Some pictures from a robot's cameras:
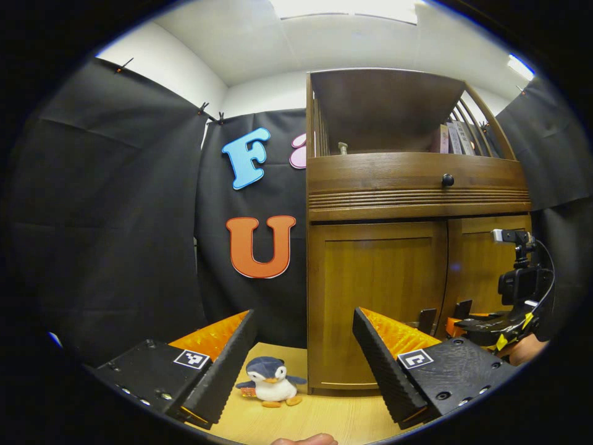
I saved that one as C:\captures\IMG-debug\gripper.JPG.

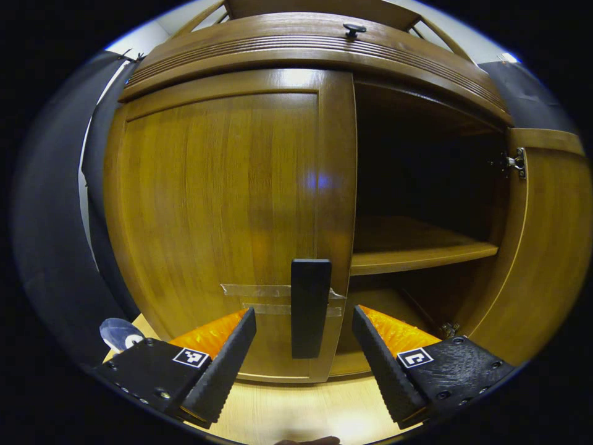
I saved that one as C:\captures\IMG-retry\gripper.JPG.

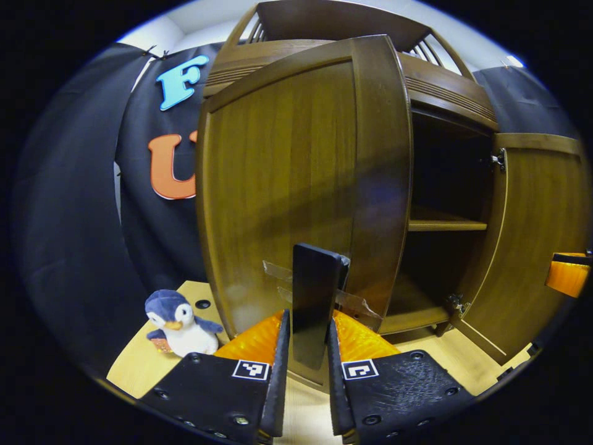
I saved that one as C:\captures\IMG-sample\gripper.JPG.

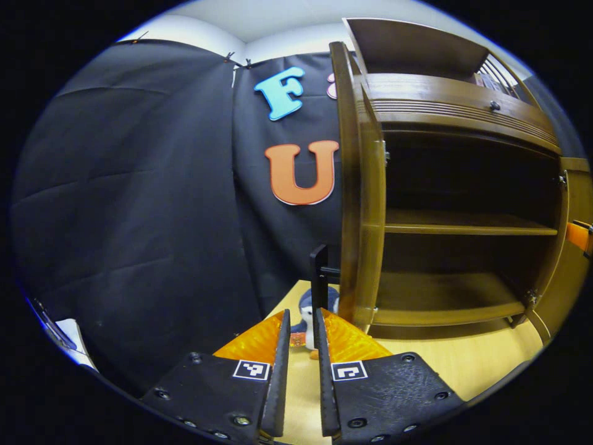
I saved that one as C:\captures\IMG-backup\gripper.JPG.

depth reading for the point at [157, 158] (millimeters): 507
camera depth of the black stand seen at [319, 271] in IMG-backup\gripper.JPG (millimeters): 144
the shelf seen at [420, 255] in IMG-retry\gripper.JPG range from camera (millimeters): 179
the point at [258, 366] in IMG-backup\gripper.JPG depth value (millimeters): 60
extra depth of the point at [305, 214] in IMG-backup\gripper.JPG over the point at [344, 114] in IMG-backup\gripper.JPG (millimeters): 657
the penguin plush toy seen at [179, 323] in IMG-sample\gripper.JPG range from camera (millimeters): 274
